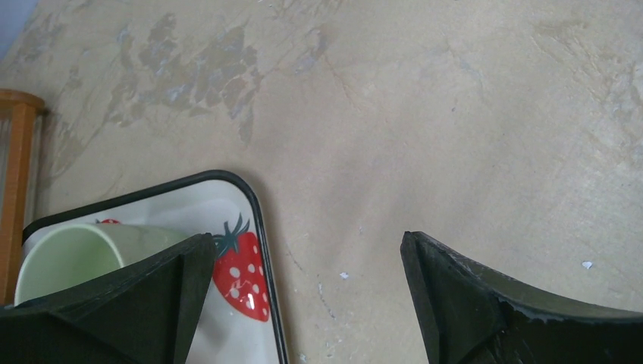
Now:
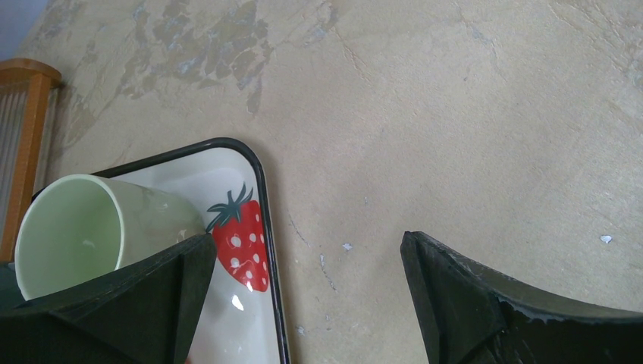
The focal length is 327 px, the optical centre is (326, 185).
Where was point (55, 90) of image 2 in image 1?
[39, 117]
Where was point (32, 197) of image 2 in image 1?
[24, 232]
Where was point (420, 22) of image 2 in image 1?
[408, 51]
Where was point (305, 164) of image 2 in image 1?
[300, 195]
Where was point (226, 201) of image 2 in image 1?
[223, 232]
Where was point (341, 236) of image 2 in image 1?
[338, 265]
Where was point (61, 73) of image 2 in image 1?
[45, 99]
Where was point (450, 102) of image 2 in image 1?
[440, 133]
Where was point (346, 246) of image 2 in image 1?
[343, 275]
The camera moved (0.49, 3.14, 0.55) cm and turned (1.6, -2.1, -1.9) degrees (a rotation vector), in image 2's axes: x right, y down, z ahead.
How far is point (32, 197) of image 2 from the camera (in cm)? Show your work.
Match in image 1: (24, 232)
Lens distortion: small
Corrected for the turn = (24, 232) rotated by (-1.6, 2.1, 1.9) degrees = (43, 230)
Disparity in y = 230 - 197 = 33 px
Pixels from centre = 230 - 185 = 45 px
Depth = (focal length * move down - pixels from centre * move ahead) / disparity = (327 * 3.14 - 45 * 0.55) / 33 = (1026.78 - 24.75) / 33 = 1002.03 / 33 = 30.4 cm
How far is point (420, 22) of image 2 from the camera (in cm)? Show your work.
Match in image 1: (408, 51)
Lens distortion: small
Corrected for the turn = (408, 51) rotated by (-1.6, 2.1, 1.9) degrees = (424, 63)
Disparity in y = 63 - 22 = 41 px
Pixels from centre = 63 - 185 = -122 px
Depth = (focal length * move down - pixels from centre * move ahead) / disparity = (327 * 3.14 - (-122) * 0.55) / 41 = (1026.78 - (-67.1)) / 41 = 1093.88 / 41 = 26.7 cm
